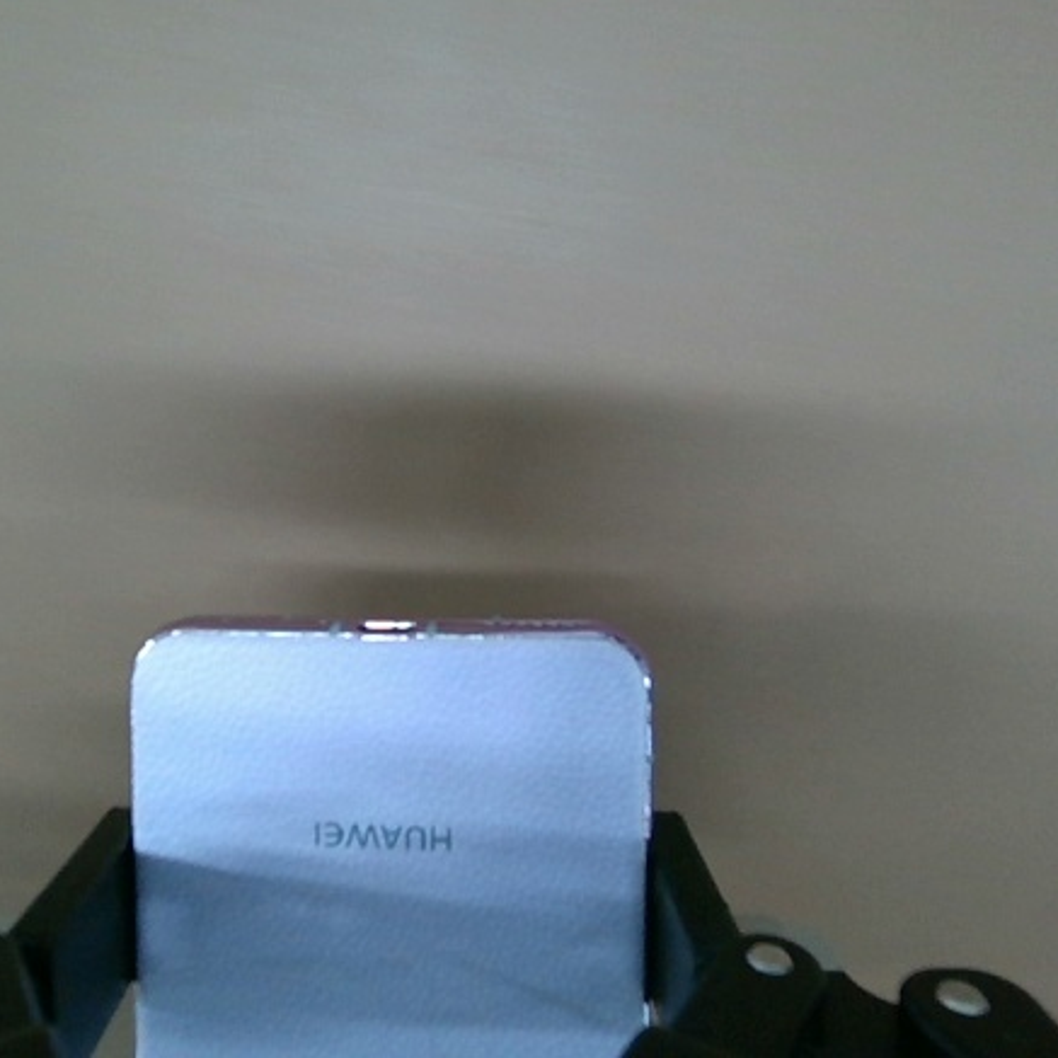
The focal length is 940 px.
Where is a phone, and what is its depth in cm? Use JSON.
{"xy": [393, 814], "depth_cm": 13.5}
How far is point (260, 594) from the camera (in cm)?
21.7
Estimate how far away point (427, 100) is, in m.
0.194
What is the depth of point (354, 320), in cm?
20.3
